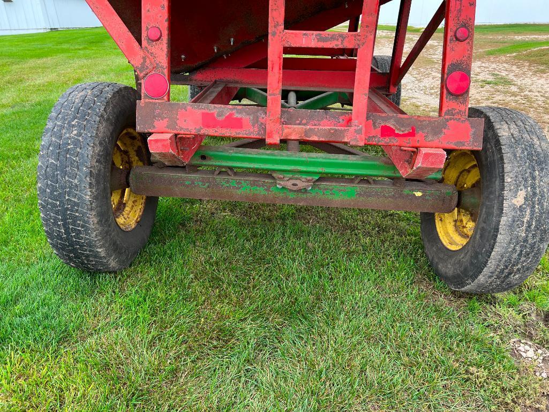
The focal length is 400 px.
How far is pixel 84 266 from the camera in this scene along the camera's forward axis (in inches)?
98.3

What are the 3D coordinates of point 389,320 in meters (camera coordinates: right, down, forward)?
(0.69, 0.69, 2.40)

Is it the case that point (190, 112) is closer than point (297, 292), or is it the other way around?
point (190, 112)

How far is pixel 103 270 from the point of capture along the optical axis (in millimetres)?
2553

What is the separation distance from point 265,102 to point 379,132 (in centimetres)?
195

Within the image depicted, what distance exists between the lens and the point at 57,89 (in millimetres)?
9094

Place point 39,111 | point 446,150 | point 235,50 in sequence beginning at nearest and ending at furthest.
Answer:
point 446,150
point 235,50
point 39,111

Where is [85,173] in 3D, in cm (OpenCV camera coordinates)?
(-106, -18, 225)

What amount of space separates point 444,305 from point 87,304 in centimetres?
223

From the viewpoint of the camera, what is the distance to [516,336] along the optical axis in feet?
7.80

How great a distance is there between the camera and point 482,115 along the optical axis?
2518 millimetres

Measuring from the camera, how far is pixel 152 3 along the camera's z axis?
2.04 meters

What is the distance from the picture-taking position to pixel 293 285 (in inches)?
105

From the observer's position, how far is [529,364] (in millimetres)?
2186

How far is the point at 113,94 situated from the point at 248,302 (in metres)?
1.57

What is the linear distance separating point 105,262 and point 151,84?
113cm

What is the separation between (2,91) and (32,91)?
76cm

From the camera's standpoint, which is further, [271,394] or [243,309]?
[243,309]

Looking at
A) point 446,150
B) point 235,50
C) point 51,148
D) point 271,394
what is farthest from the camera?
point 235,50

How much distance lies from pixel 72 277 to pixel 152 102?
1.35m

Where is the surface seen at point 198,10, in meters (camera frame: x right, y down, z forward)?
(-0.56, -1.43, 2.94)

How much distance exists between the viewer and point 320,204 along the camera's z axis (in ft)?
8.64

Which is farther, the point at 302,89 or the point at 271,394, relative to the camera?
the point at 302,89
